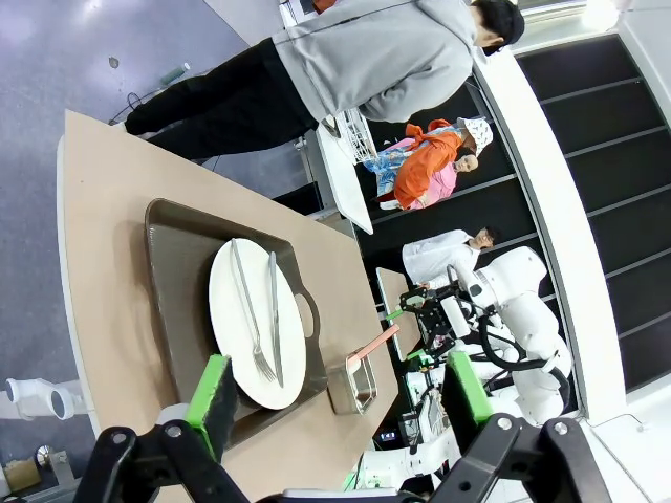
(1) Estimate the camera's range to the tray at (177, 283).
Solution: 42.2 cm.
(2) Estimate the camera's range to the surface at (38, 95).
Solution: 102.9 cm.
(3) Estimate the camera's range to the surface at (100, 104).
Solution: 135.9 cm.
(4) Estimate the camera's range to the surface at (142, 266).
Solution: 37.7 cm.
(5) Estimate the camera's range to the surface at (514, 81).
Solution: 430.9 cm.
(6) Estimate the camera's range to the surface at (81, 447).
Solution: 89.7 cm.
